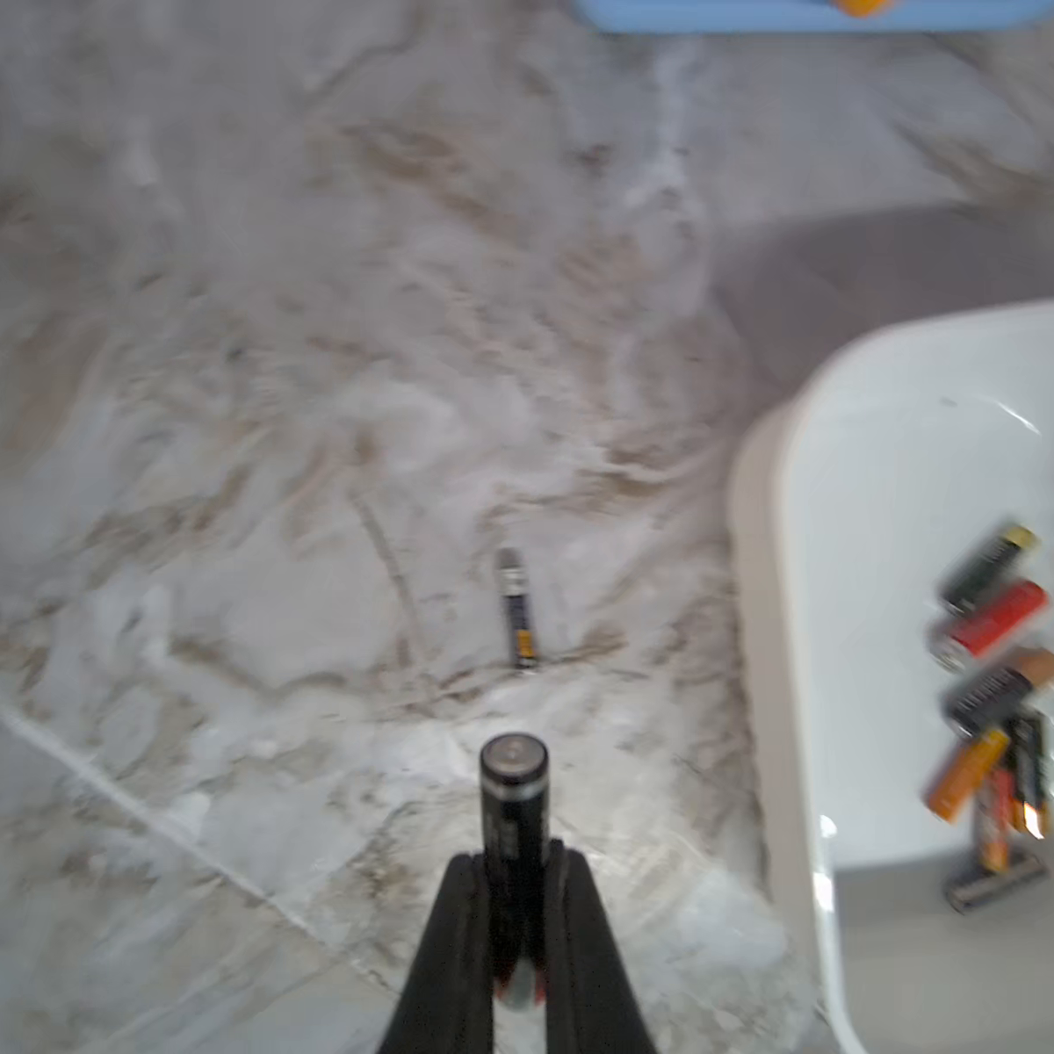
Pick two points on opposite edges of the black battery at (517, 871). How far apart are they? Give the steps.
Physical size ≈ 3.5 cm
Endpoints: (513, 733), (520, 961)
Apparent size = √((520 - 513)² + (961 - 733)²) = 228 px
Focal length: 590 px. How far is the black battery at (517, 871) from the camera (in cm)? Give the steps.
Depth = focal length × physical size / apparent size = 590 × 3.5 / 228 = 9.1 cm
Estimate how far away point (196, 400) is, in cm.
22.5
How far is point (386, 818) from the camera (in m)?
0.241
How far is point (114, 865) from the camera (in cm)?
23.4
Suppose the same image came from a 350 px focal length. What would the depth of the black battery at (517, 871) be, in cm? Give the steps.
Depth = focal length × physical size / apparent size = 350 × 3.5 / 228 = 5.4 cm
